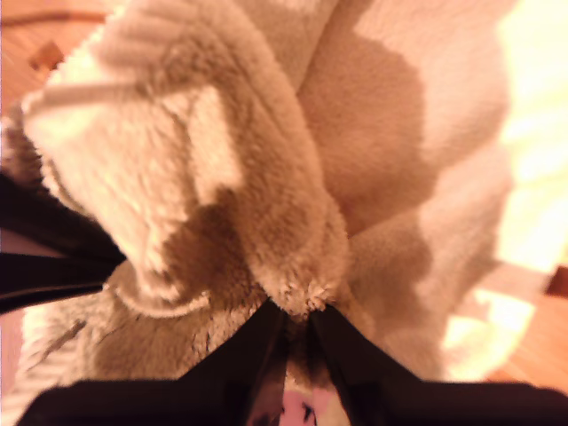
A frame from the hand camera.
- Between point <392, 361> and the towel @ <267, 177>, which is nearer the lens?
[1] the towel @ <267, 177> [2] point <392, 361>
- 2
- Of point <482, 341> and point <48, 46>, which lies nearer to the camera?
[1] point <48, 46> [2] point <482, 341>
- 2
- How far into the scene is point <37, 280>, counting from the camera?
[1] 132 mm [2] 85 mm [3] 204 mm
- 1
